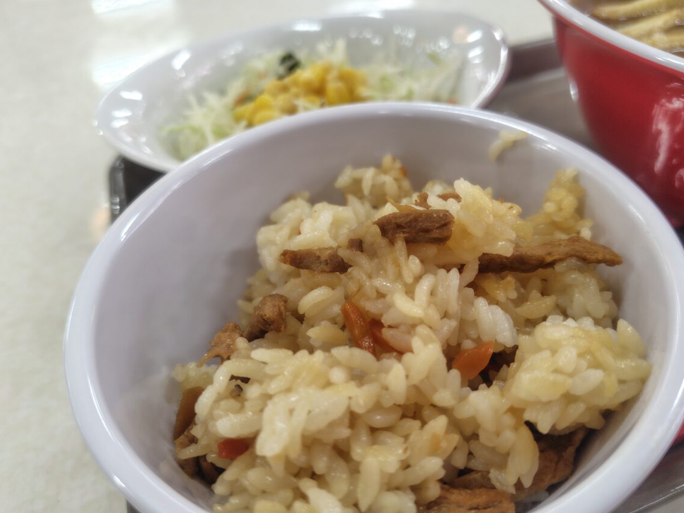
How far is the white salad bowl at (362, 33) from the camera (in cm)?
22.0
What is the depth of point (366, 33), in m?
0.197
